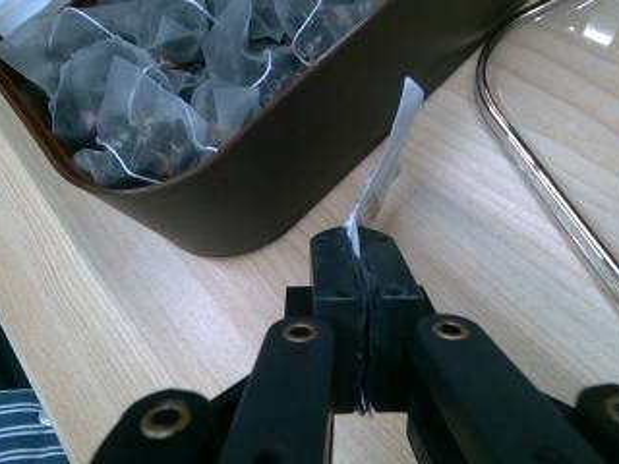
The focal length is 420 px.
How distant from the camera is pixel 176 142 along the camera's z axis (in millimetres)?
137

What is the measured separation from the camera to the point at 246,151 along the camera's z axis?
0.122m

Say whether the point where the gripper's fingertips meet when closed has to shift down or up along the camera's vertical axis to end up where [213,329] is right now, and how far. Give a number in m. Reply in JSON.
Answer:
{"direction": "down", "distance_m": 0.030}

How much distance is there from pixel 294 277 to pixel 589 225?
107mm

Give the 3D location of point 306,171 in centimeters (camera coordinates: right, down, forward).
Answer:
(-0.1, -2.2, 14.9)

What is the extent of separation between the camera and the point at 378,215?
0.544 feet

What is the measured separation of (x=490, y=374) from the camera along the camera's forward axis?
60mm

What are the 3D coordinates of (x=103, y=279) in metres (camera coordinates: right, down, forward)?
(-0.091, 0.021, 0.186)

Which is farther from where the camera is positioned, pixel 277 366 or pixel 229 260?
pixel 229 260

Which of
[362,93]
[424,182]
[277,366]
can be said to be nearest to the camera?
[277,366]

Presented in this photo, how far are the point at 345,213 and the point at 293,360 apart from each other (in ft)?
0.361

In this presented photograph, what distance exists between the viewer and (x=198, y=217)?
0.136 metres

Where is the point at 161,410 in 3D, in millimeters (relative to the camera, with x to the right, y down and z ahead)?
(-20, 24, 56)

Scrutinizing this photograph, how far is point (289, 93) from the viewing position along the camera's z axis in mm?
118

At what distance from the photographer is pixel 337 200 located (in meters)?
0.172

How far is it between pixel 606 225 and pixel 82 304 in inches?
8.25

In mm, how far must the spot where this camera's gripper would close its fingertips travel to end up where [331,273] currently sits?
25

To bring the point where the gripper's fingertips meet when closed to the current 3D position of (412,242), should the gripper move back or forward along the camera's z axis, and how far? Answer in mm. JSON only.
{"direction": "forward", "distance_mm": 47}

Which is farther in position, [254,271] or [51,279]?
[51,279]

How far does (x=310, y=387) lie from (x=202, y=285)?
0.123 metres

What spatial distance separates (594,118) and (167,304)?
184mm

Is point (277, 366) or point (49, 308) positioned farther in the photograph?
point (49, 308)

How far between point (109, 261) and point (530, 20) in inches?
8.43

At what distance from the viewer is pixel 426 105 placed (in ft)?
0.584

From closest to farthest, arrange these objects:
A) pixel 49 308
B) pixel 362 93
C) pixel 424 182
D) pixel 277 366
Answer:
pixel 277 366 < pixel 362 93 < pixel 424 182 < pixel 49 308

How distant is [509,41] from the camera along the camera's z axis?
179 mm

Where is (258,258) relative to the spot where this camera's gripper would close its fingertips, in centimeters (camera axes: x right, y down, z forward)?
(-3.0, 0.2, 5.9)
